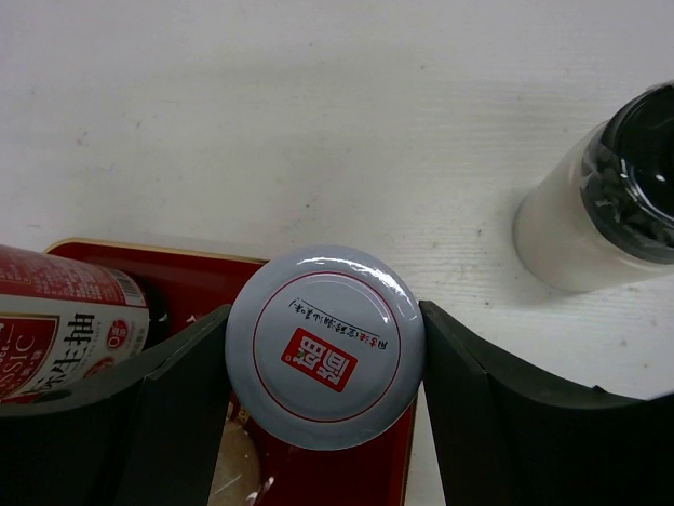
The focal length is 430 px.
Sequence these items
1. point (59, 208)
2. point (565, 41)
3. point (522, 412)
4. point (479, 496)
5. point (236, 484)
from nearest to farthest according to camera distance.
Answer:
point (522, 412), point (479, 496), point (236, 484), point (565, 41), point (59, 208)

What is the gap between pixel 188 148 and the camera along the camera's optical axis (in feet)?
0.924

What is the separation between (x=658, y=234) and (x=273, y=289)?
0.122 m

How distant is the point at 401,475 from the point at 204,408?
14.4 cm

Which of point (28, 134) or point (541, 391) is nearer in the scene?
point (541, 391)

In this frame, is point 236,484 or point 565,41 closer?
point 236,484

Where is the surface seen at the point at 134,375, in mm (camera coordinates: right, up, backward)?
(-40, -24, -84)

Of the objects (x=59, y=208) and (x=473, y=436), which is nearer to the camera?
(x=473, y=436)

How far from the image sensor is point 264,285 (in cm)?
13.0

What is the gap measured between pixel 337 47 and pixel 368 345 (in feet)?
0.741

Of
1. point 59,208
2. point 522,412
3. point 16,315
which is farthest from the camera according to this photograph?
point 59,208

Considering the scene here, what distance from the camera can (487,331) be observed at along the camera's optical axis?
234 millimetres

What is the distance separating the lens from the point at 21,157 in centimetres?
30.0

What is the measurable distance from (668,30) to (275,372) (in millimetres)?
300

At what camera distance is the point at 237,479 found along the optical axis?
213mm

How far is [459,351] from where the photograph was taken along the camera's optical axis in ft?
0.318

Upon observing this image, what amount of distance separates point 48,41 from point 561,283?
0.387m

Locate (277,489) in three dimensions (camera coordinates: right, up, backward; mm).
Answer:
(-33, -130, -231)

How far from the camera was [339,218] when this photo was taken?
0.846 feet

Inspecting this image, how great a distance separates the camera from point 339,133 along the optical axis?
26.8 cm

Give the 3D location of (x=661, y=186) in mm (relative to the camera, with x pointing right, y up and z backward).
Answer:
(99, 20, -128)

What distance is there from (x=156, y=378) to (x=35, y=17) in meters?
0.366

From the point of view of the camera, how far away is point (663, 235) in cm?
13.1
